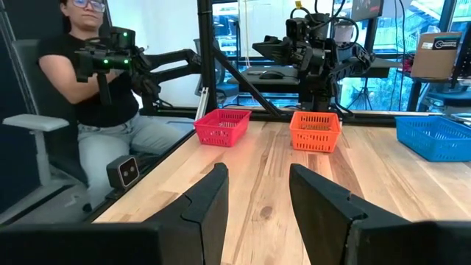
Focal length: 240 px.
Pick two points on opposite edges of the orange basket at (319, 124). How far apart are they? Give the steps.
True size: about 10.6 cm
Edge pixels: (290, 130), (340, 133)
Size in the image = sqrt((340 - 290)^2 + (133 - 130)^2) = 50 px
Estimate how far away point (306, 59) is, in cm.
53.9
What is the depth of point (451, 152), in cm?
47.8
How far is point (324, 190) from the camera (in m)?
0.08
